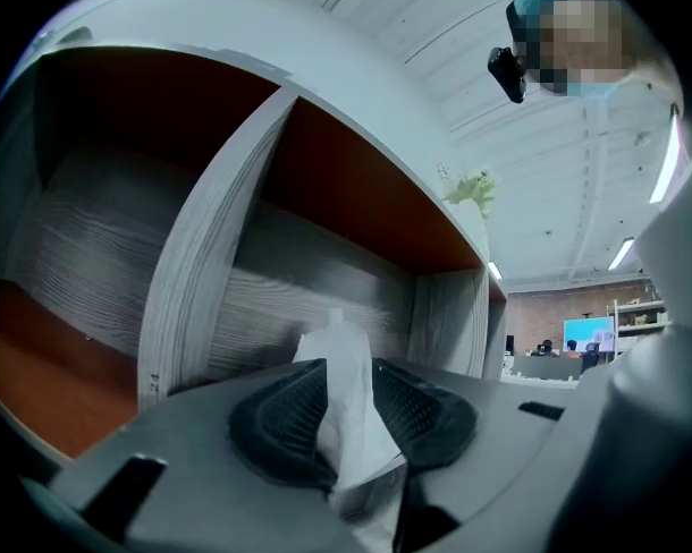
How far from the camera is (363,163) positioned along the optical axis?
0.111 metres

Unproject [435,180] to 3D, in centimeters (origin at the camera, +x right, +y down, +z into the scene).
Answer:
(26.0, -28.3, 43.0)

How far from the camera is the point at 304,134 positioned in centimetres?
9.4

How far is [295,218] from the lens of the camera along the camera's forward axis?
0.196 m

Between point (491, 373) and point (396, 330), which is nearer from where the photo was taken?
point (396, 330)

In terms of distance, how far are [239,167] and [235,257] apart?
0.129 meters

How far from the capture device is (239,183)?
6.2 centimetres

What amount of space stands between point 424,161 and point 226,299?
0.573 meters

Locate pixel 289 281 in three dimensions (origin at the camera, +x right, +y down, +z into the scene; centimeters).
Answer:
(-6.3, 0.6, 18.7)

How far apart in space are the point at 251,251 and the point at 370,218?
0.130 m

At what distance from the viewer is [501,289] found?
29.0 cm

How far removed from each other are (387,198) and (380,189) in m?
0.013

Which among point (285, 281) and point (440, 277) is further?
point (440, 277)

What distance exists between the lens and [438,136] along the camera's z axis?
0.508 m

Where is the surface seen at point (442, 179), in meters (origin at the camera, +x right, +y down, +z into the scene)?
(0.270, -0.273, 0.403)

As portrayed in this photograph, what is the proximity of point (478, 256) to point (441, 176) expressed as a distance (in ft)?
1.123

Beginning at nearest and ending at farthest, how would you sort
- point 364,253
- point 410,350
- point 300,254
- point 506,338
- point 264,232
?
point 264,232
point 300,254
point 364,253
point 410,350
point 506,338

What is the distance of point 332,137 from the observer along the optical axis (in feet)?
0.310

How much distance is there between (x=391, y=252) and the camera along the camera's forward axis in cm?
24.4

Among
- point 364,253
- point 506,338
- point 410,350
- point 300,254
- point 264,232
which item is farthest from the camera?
point 506,338

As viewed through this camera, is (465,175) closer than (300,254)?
No

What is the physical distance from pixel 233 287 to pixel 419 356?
0.294 m

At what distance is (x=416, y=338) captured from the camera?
0.283 meters
